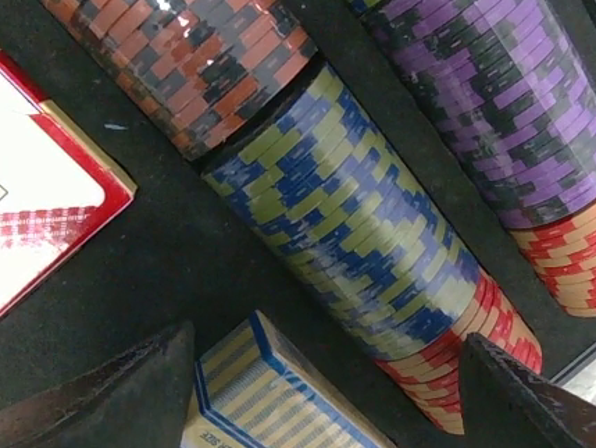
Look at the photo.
What distance is pixel (x=491, y=365) from the camera at? No need to be exact.
=> around 112 mm
Depth estimate for pixel (x=40, y=2), please. No need to be exact.
=> around 130 mm
At what distance from the camera does pixel (x=577, y=61) appear? No need to be exact.
=> around 139 mm
